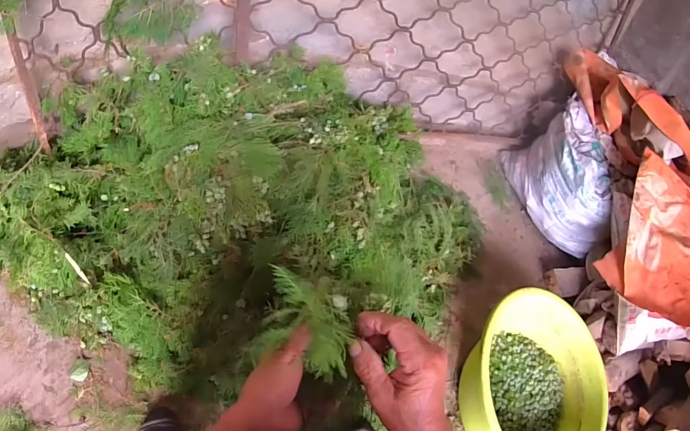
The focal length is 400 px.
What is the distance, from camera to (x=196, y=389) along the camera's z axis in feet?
2.16

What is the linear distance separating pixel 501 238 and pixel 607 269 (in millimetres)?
373

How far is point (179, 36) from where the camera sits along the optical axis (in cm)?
79.1

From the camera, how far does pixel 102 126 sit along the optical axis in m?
0.82

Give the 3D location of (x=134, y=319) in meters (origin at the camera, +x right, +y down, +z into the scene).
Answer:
(-0.399, 0.193, 0.662)

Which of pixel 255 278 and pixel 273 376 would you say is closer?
pixel 273 376

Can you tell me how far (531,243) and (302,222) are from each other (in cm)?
87.6

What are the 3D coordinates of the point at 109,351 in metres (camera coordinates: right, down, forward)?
(-0.471, 0.269, 0.665)

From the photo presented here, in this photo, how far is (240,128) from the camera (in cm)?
78.1

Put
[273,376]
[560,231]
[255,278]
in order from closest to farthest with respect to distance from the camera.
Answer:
[273,376] → [255,278] → [560,231]

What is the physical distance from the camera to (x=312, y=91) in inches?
38.48

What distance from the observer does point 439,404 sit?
0.988ft

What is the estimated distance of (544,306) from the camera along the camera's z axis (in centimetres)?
88.1

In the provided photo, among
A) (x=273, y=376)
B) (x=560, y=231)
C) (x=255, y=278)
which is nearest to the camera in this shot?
(x=273, y=376)

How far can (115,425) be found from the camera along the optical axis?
23.26 inches

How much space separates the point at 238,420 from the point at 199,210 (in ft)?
1.68

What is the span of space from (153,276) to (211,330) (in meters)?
0.16

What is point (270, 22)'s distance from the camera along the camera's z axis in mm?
952

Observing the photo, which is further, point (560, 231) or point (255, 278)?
point (560, 231)

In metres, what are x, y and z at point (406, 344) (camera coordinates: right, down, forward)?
(0.051, 0.099, 0.301)

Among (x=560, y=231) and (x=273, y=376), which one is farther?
(x=560, y=231)

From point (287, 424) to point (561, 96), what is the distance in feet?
4.72

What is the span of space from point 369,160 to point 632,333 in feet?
2.79
